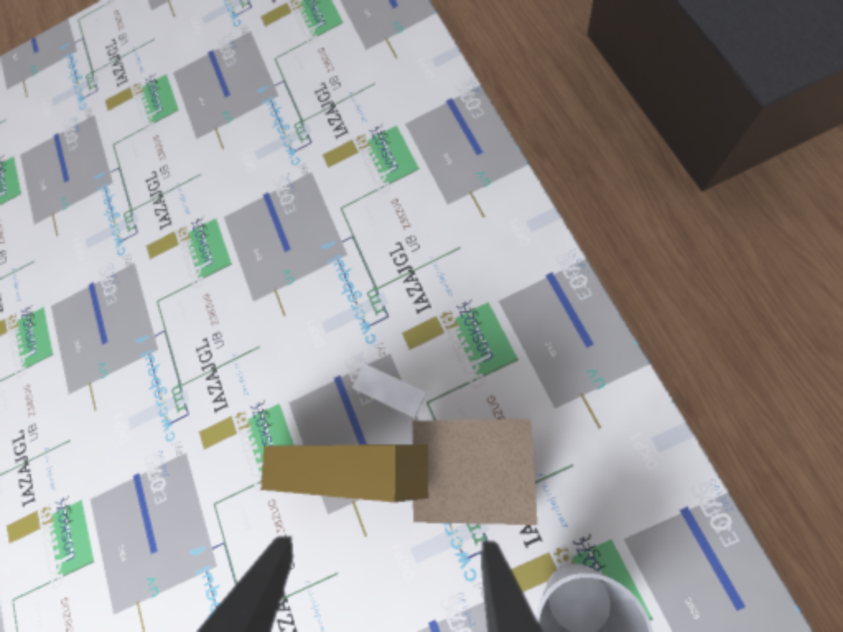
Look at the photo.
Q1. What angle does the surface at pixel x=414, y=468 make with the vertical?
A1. about 30 degrees

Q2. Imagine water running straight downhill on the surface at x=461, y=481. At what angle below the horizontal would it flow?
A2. about 0 degrees

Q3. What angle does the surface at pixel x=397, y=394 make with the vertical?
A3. about 90 degrees

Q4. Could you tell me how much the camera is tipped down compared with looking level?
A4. about 72 degrees

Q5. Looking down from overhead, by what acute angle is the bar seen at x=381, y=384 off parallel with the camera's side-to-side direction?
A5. about 25 degrees

